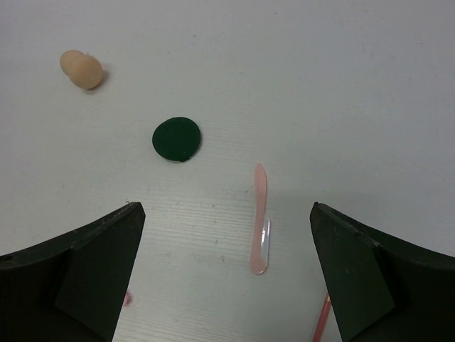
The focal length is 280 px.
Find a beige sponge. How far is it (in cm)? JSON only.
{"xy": [82, 69], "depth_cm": 31.5}
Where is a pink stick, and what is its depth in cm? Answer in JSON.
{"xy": [259, 217], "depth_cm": 26.9}
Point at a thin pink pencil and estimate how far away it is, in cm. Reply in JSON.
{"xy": [321, 320], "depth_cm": 23.4}
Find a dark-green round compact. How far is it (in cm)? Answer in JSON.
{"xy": [176, 139], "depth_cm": 29.9}
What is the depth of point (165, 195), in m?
0.287
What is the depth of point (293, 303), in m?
0.242
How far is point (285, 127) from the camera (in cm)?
29.7
